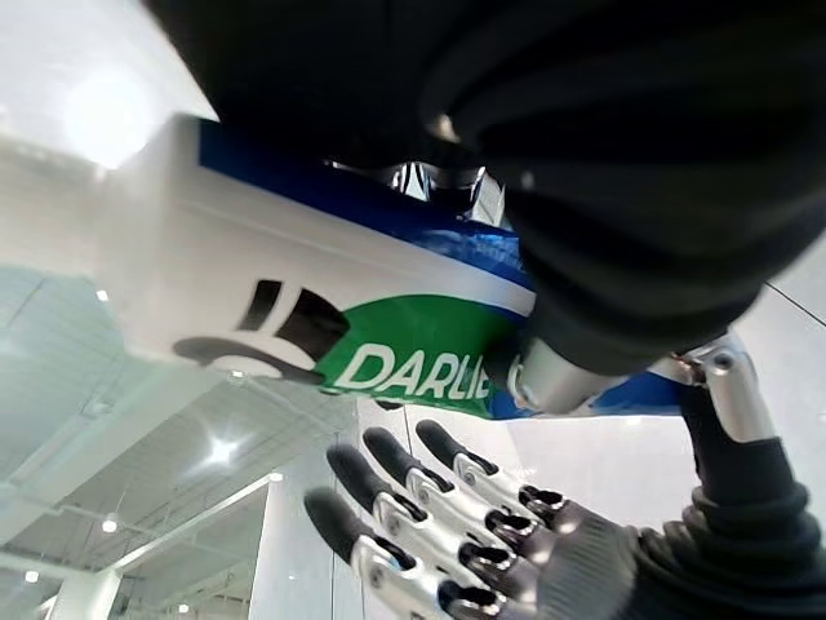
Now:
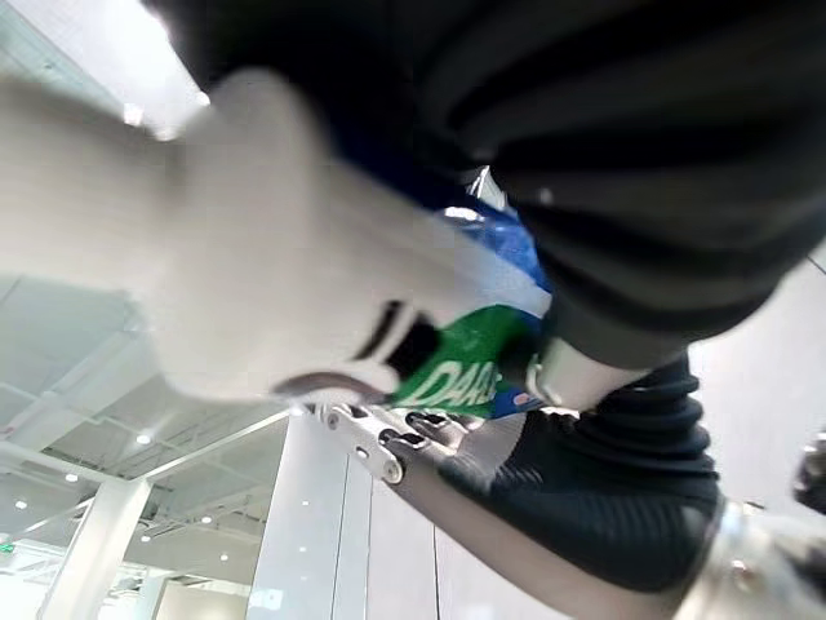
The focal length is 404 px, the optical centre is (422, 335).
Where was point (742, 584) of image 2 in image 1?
out of view
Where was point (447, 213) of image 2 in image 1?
moved
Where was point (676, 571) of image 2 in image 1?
out of view
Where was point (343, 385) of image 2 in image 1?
moved
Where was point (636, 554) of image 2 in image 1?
out of view
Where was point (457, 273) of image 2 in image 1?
moved
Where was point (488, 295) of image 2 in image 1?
moved
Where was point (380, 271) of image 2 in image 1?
moved
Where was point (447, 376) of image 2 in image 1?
moved
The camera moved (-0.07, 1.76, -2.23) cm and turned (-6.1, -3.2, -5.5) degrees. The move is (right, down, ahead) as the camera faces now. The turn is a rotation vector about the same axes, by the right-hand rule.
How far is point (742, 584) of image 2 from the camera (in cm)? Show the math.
Match in image 1: out of view, so can't triangulate
Depth by eye ≈ 10.3 cm
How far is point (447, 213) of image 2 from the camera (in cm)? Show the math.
Match in image 1: it moved, so can't triangulate
Depth by eye ≈ 7.8 cm
